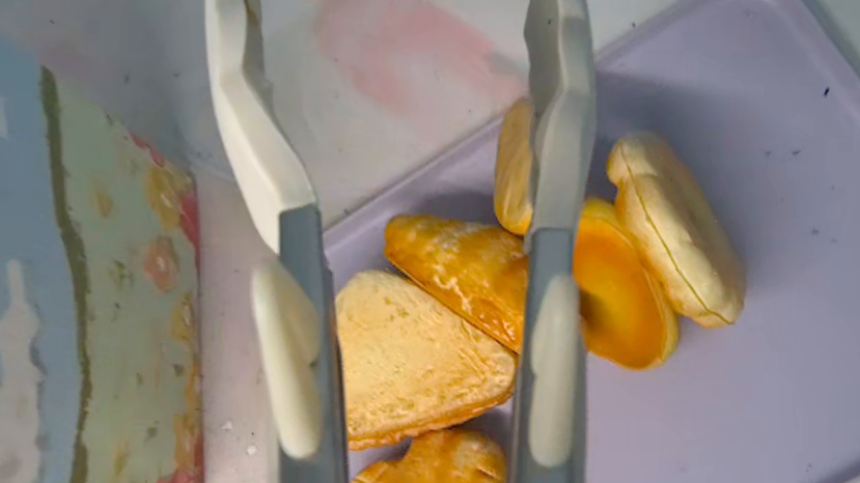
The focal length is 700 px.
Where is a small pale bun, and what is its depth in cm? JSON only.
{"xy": [678, 234], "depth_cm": 32.4}
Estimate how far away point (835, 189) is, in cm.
39.9
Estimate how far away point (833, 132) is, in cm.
40.4
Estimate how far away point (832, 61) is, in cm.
40.8
